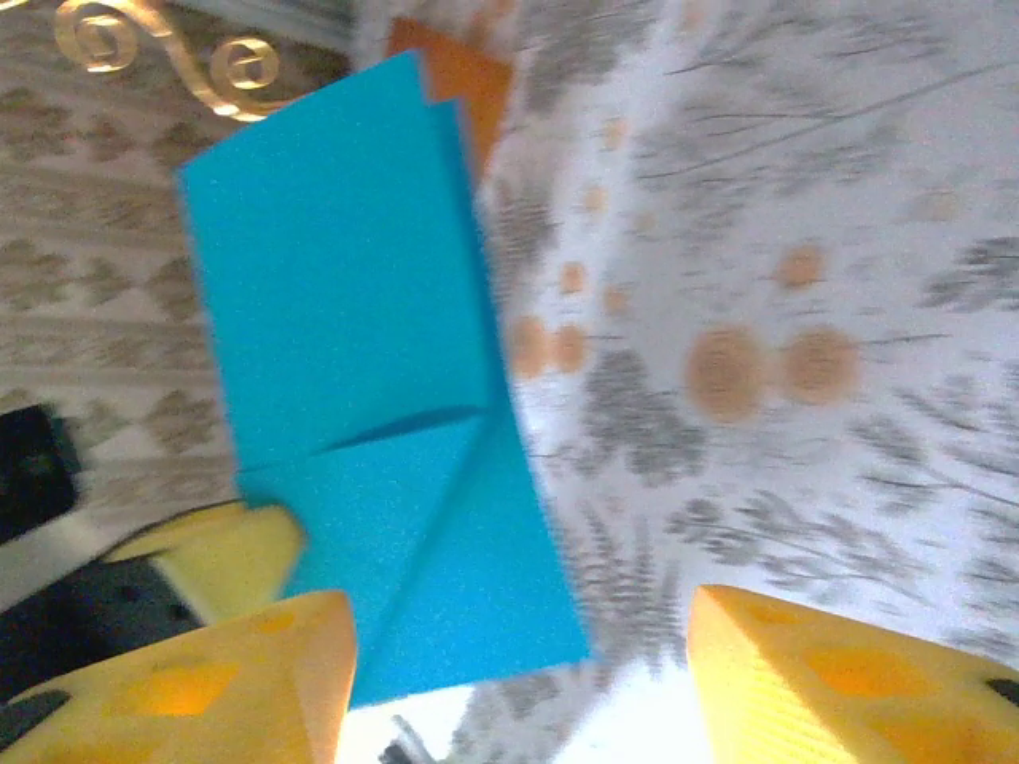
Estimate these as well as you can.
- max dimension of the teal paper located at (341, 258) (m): 0.19
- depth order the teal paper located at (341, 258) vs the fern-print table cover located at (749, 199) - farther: fern-print table cover
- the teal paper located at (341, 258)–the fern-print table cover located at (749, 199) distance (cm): 17
